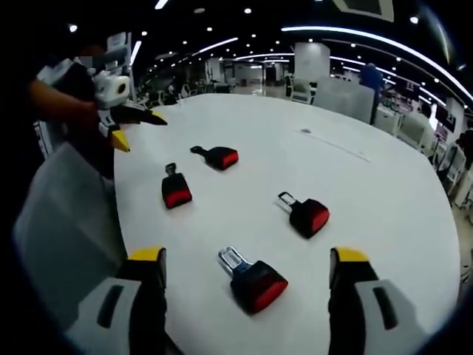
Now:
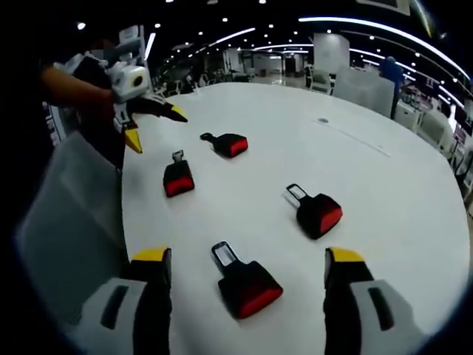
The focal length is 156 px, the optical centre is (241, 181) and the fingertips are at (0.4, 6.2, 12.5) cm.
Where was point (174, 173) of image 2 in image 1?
[171, 186]
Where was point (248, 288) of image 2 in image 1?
[258, 284]
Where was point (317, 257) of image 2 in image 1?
[312, 256]
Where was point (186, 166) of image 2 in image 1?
[182, 178]
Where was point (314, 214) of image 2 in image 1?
[305, 217]
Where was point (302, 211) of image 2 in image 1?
[294, 215]
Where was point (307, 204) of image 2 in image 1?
[298, 209]
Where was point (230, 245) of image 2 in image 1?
[235, 250]
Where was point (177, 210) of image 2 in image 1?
[179, 220]
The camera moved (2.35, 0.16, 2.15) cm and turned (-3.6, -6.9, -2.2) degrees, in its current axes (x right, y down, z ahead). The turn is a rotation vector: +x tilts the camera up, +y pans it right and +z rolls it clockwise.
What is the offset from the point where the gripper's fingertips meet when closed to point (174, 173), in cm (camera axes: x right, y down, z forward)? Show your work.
Match in image 1: (171, 186)
Lens distortion: small
Without the rotation = (171, 186) rotated by (3.6, 6.9, 2.2) degrees = (193, 174)
Disparity in x = 193 − 174 = 19 px
Pixels from centre = 193 − 241 = -48 px
Depth = (focal length × move right − pixels from centre × move ahead) / disparity = (156 × 2.35 − (-48) × 2.15) / 19 = (366.6 − (-103.2)) / 19 = 469.8 / 19 = 24.7 cm
Right of the camera ≈ -11.3 cm
Down from the camera ≈ -1.3 cm
From the fingertips = (right, down, depth) − fingertips = (-11.3, -1.3, 24.7) − (0.4, 6.2, 12.5) = (-11.7, -7.5, 12.2) cm
Is that point where the fingertips would close? no
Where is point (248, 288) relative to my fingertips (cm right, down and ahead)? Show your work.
Match in image 1: (258, 284)
Lens distortion: large, but it mostly cancels out here
Without the rotation = (258, 284) rotated by (3.6, 6.9, 2.2) degrees = (273, 273)
Disparity in x = 273 − 248 = 25 px
Pixels from centre = 273 − 241 = 32 px
Depth = (focal length × move right − pixels from centre × move ahead) / disparity = (156 × 2.35 − 32 × 2.15) / 25 = (366.6 − 68.8) / 25 = 297.8 / 25 = 11.9 cm
Right of the camera ≈ 0.7 cm
Down from the camera ≈ 9.9 cm
From the fingertips = (right, down, depth) − fingertips = (0.7, 9.9, 11.9) − (0.4, 6.2, 12.5) = (0.3, 3.7, -0.6) cm
Is that point where the fingertips would close? no
